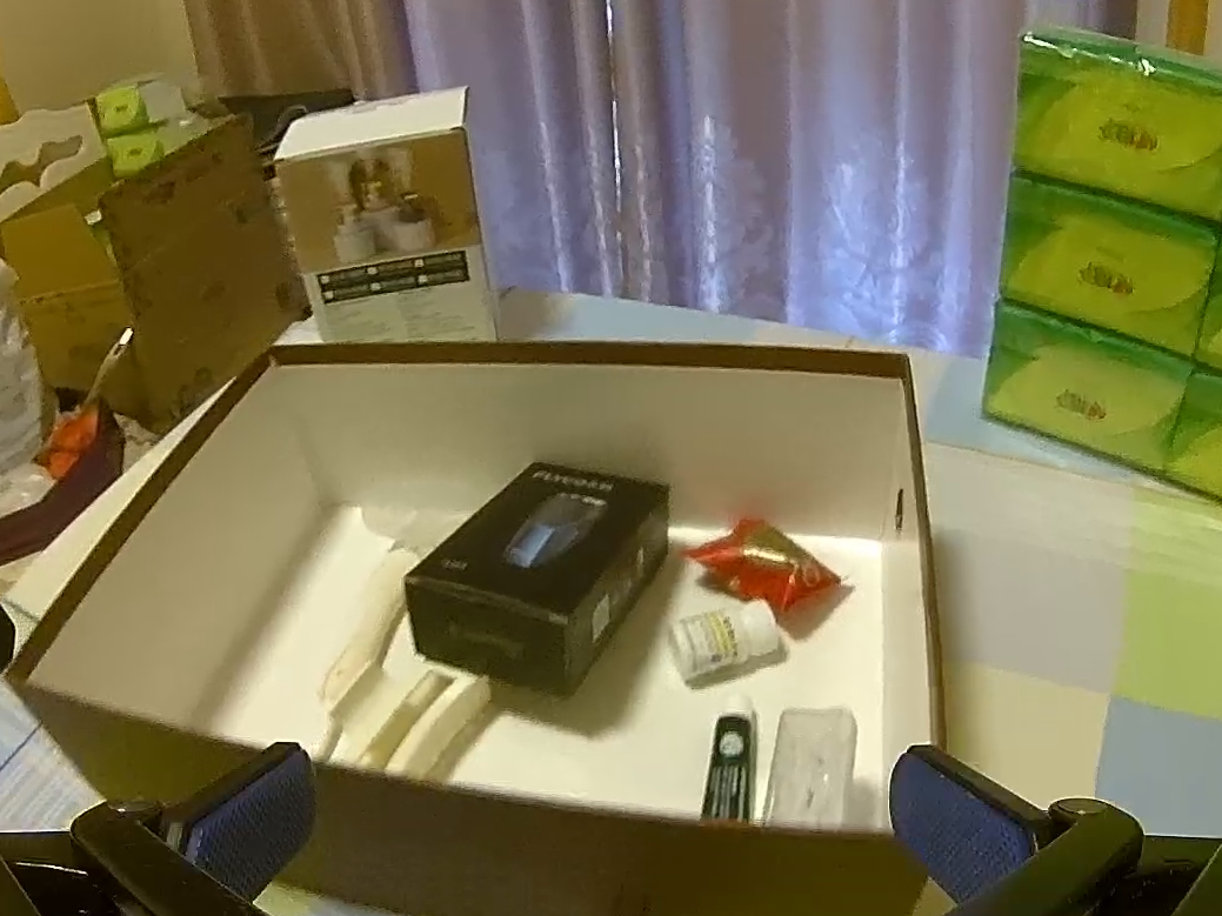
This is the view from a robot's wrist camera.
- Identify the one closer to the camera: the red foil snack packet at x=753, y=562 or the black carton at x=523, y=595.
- The black carton
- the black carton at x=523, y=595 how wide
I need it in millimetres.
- About 85 mm
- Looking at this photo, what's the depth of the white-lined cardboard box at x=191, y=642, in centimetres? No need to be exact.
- About 41 cm
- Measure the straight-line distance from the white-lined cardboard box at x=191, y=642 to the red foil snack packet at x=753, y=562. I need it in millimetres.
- About 284 mm
